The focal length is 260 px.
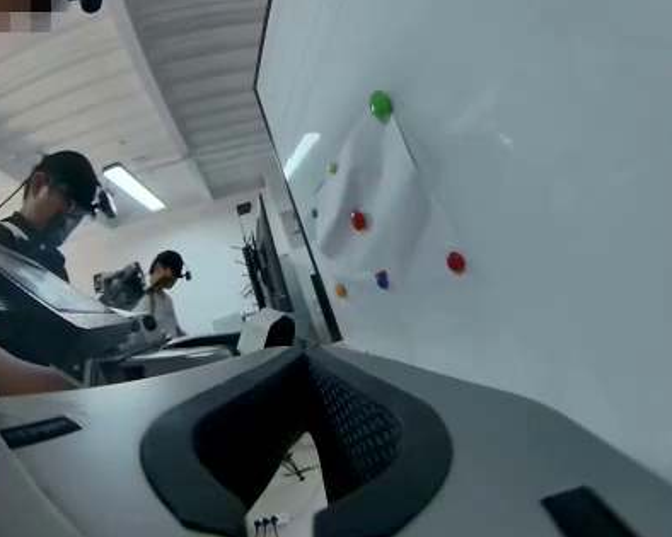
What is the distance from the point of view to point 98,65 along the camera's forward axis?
100.9 centimetres

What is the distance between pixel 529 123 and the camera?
14.6 cm

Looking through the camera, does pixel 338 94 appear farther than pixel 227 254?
No

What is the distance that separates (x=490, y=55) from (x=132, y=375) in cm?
38.7

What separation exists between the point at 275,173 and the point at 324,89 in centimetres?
370.0

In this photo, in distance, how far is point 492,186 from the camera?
195mm

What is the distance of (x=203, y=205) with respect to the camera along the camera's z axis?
11.496 ft

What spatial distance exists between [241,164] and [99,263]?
2.524 meters

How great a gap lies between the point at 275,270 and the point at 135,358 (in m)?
1.302

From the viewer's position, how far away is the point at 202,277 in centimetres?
328.4

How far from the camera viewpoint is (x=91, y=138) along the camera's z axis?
62.40 inches

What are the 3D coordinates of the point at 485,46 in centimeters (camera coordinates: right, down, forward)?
(12.2, -16.2, 14.1)

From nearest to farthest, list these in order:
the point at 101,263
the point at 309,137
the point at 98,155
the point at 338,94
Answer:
the point at 338,94, the point at 309,137, the point at 98,155, the point at 101,263

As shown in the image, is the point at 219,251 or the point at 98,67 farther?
the point at 219,251

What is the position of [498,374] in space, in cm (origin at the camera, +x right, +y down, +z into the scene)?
(17.1, 11.7, 25.5)

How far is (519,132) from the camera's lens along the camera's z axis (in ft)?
0.511

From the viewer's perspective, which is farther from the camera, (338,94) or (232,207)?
(232,207)

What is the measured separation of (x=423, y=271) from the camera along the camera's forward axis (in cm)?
30.8

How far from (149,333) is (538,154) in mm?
365

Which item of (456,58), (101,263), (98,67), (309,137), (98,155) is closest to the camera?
(456,58)

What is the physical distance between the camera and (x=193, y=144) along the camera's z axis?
242.8 cm

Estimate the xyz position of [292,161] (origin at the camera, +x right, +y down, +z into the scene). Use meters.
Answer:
(-0.100, -0.248, 0.559)

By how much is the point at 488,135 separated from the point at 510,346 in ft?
0.639
